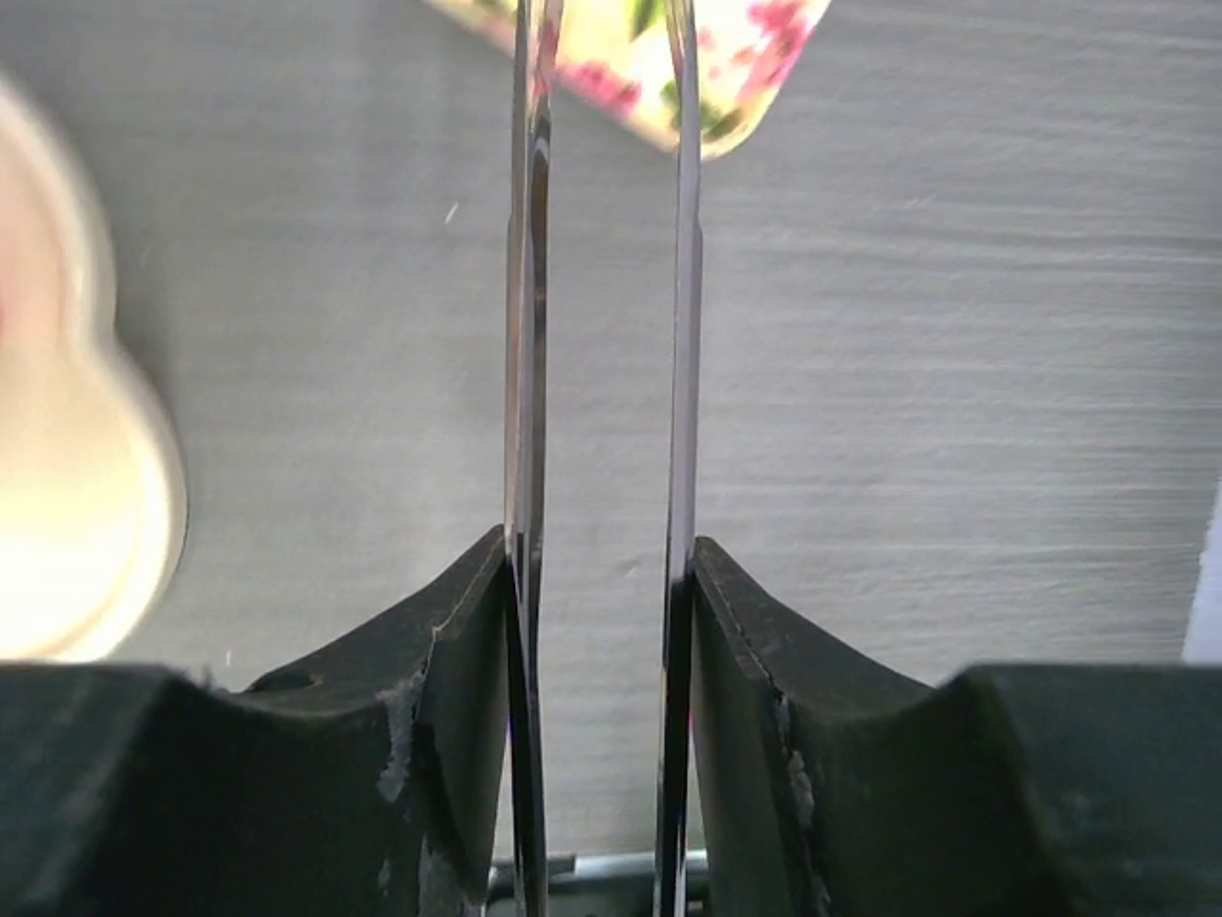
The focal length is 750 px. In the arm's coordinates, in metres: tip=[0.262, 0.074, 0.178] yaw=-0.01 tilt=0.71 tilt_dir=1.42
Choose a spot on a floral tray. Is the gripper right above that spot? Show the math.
Floral tray: pixel (613, 58)
Going straight down, the gripper lands at: (559, 433)
Error right in the image ≈ 0.020 m
Error up in the image ≈ 0.144 m
Image right, in the arm's axes = (cos(yaw), sin(yaw)) = (cos(-0.01), sin(-0.01)) = (1.000, -0.010)
Image up, in the arm's axes = (-sin(yaw), cos(yaw)) = (0.010, 1.000)
Move = error right · image right + error up · image up = 0.020 · (1.000, -0.010) + 0.144 · (0.010, 1.000) = (0.021, 0.144) m
Target = tip + move = (0.262, 0.074) + (0.021, 0.144) = (0.283, 0.218) m
Distance to move = √(0.021² + 0.144²) = 0.146 m
Lined up (within 0.02 m)? 0.146 ≥ 0.02, so no
